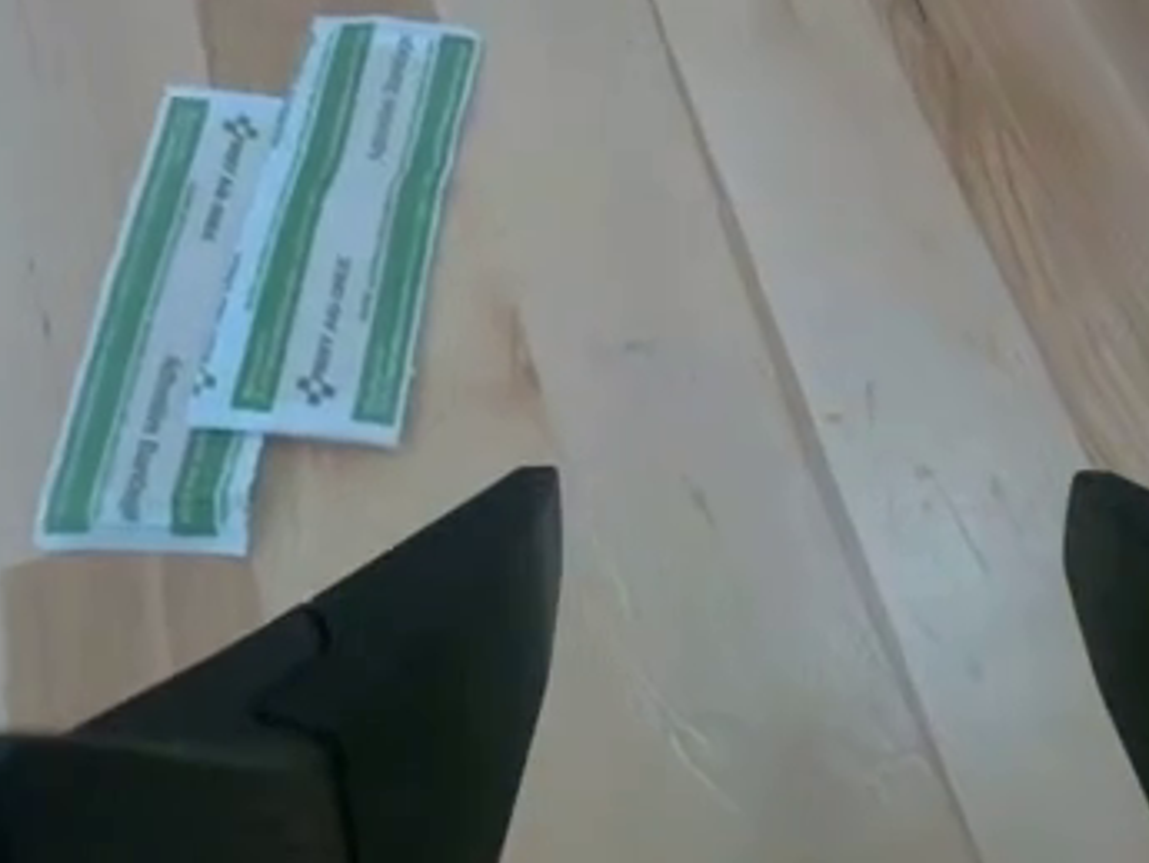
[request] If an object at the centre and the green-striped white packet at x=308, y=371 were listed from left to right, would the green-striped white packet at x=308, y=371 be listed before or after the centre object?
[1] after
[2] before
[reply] [2]
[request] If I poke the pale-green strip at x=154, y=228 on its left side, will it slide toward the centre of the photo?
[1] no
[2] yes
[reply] [2]
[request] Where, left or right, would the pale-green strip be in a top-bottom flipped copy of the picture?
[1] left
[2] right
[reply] [1]
